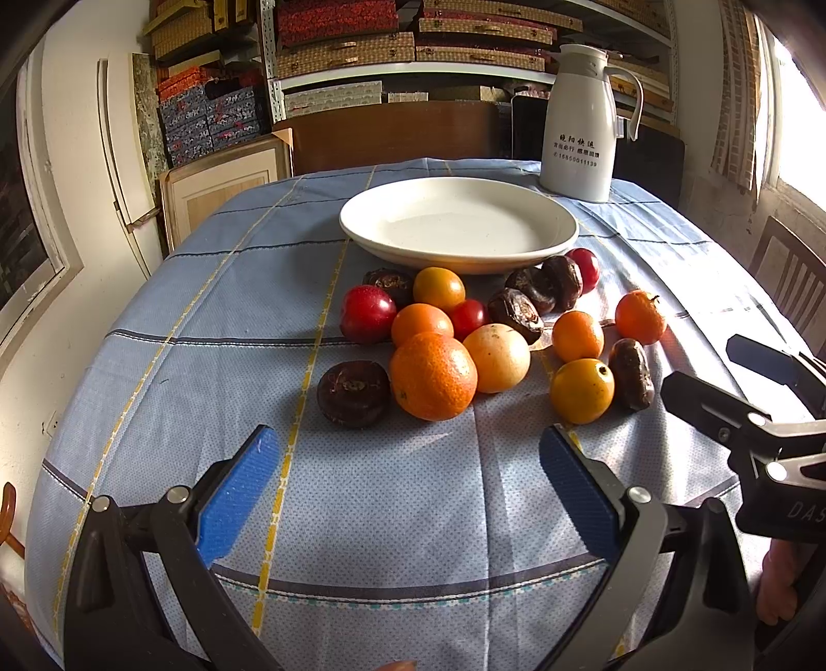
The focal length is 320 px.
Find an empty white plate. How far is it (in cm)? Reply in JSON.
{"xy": [459, 223], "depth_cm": 34.9}
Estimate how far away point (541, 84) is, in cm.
93.2
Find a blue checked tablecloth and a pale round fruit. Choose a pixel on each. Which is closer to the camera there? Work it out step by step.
Blue checked tablecloth: pixel (206, 331), depth: about 24.0 cm
Pale round fruit: pixel (496, 357), depth: about 16.8 cm
Compare the depths: 16.8 < 24.0
Answer: pale round fruit
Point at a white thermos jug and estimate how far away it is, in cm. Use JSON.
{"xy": [586, 115], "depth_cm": 36.5}
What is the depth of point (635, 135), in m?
0.356
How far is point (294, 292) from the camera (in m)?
0.274
